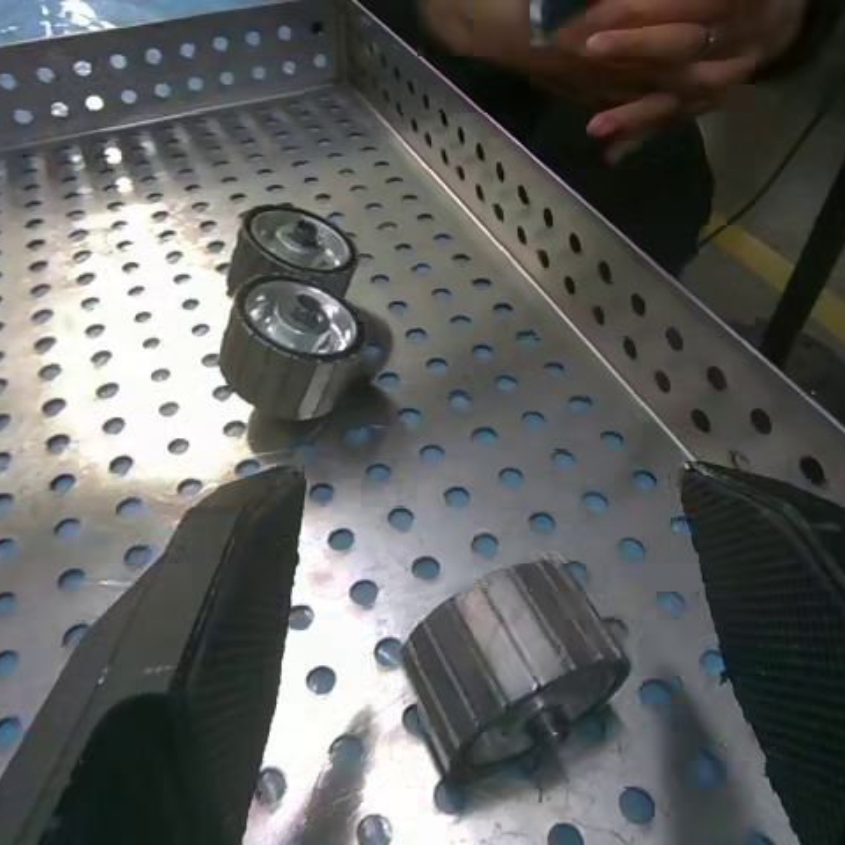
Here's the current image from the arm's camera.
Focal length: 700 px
camera-to-metal roller located at (516, 655) distance (centimetres) ... 12.3
the metal roller located at (516, 655) breadth (centimetres) ... 3.8
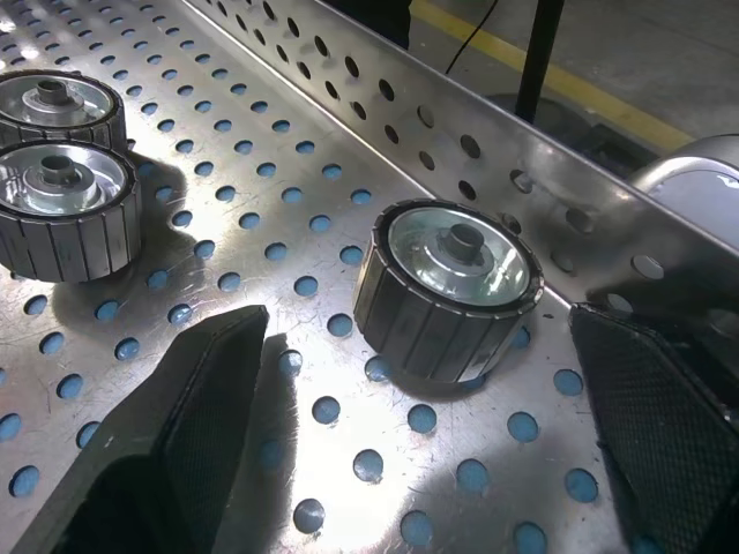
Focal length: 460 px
camera-to-metal roller located at (450, 283) distance (centimetres) ... 9.5
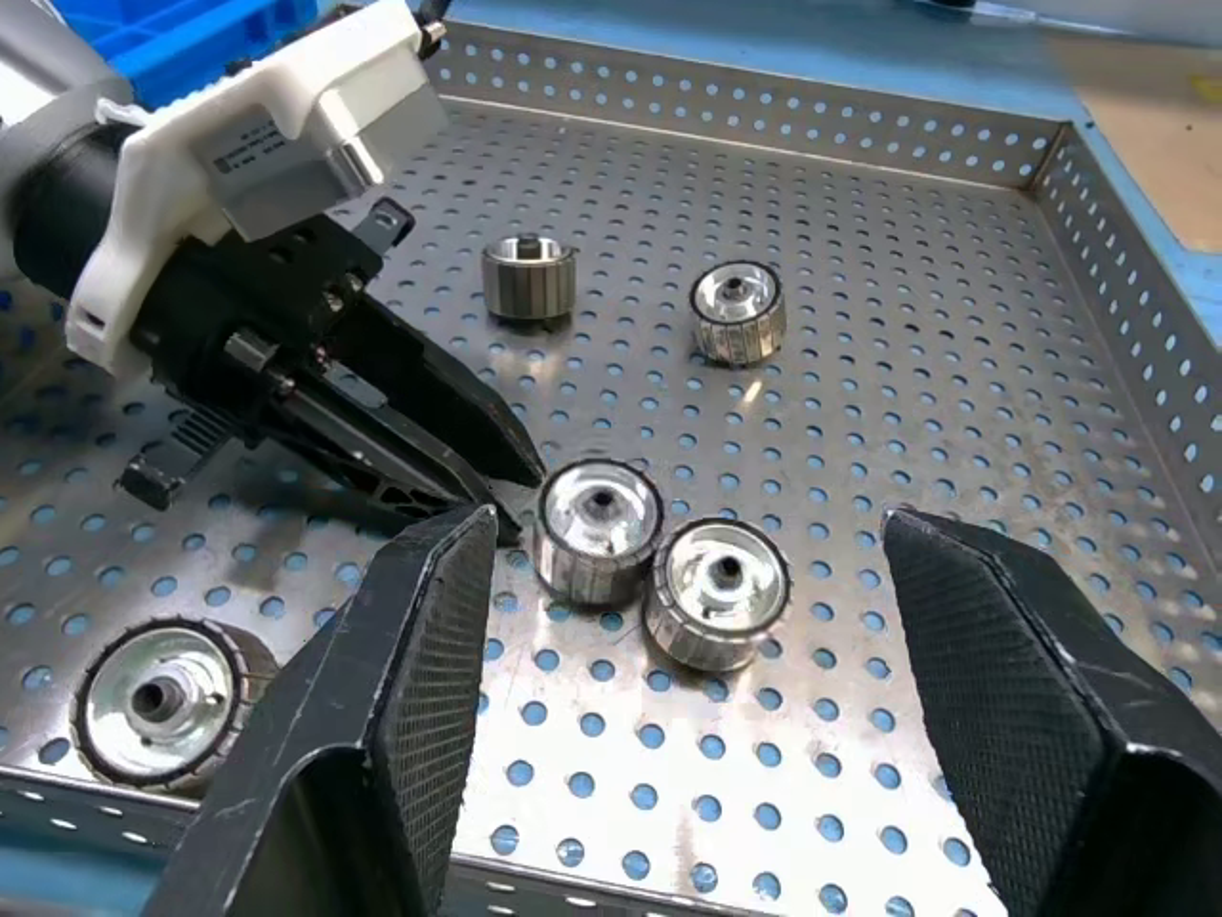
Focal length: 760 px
camera-to-metal roller located at (600, 507) distance (centimetres) ... 21.3
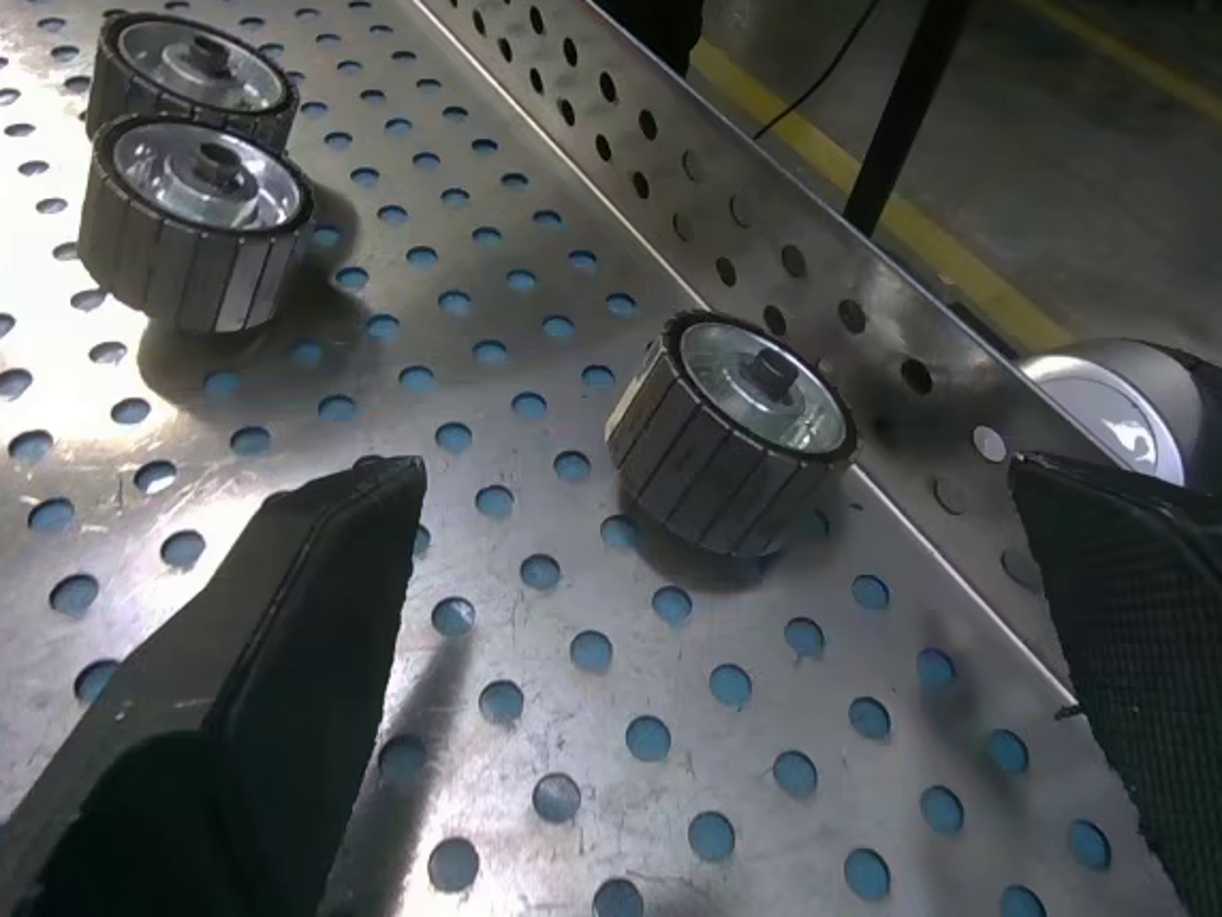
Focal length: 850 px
camera-to-metal roller located at (727, 430) distance (centimetres) ... 12.9
